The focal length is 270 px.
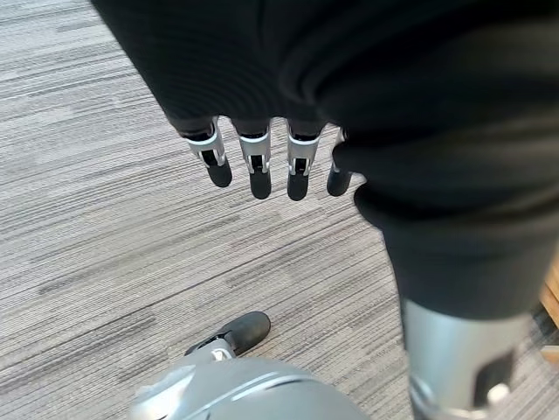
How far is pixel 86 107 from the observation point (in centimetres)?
68.9

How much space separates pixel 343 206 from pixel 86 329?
59.5cm

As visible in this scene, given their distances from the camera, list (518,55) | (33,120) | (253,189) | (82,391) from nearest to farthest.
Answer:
(518,55), (253,189), (82,391), (33,120)

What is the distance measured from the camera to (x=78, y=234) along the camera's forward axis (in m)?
0.574

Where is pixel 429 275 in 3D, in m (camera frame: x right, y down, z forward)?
(0.039, 0.013, 0.073)

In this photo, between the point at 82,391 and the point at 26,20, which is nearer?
the point at 82,391

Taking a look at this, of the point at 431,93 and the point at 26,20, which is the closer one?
the point at 431,93

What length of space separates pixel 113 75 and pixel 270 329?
0.768 meters

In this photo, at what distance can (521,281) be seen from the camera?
67 millimetres

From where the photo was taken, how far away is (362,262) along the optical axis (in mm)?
635

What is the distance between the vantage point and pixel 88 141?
657mm

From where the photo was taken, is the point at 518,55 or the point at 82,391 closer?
the point at 518,55

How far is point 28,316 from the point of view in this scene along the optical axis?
50.6cm

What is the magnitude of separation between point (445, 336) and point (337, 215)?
22.81 inches

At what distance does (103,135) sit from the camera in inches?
26.26

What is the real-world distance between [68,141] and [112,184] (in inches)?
6.51

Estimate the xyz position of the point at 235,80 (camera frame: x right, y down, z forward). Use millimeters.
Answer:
(-11, -33, 62)

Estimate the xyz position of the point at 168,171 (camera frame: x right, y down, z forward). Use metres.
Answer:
(-0.283, -0.130, 0.655)

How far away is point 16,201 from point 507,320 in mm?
823

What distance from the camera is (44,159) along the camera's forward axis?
0.628m

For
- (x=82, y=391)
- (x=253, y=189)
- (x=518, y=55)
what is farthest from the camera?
(x=82, y=391)

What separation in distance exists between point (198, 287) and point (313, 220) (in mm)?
293

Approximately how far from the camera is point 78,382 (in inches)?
19.68
